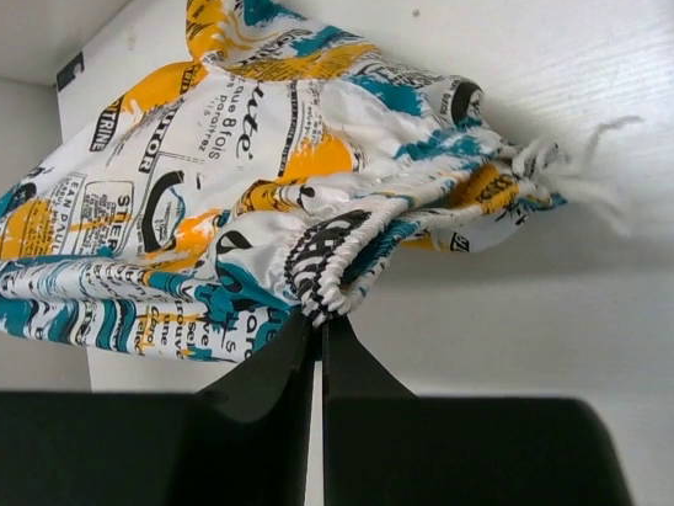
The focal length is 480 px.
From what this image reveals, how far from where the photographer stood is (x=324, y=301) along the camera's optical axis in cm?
12.4

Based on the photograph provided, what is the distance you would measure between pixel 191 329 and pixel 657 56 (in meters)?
0.31

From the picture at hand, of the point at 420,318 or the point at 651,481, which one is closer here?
the point at 651,481

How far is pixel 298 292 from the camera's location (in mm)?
131

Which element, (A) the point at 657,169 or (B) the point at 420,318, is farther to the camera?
(B) the point at 420,318

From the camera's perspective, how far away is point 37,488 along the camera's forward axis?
0.098ft

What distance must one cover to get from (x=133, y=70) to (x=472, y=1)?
505 mm

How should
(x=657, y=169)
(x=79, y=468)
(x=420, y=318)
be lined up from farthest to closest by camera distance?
(x=420, y=318), (x=657, y=169), (x=79, y=468)

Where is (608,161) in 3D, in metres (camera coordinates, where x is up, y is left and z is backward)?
(0.060, -0.179, -0.312)

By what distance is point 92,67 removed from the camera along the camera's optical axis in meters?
0.75

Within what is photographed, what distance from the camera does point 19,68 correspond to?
82.0 cm

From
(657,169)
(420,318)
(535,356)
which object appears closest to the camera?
(657,169)

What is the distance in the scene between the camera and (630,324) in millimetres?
310

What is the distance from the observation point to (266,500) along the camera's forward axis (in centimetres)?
5.9

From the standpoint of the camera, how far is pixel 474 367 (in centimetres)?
38.1

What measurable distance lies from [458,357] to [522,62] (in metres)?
0.23

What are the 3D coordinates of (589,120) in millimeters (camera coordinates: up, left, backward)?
(89, -170, -317)

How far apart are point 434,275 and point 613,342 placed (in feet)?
0.45

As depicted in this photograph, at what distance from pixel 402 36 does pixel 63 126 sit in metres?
0.69

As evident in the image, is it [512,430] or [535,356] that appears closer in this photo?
[512,430]

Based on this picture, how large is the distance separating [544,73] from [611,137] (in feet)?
0.21

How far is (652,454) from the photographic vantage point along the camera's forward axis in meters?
0.31

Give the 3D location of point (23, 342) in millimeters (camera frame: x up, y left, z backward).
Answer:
(-154, 539, -827)
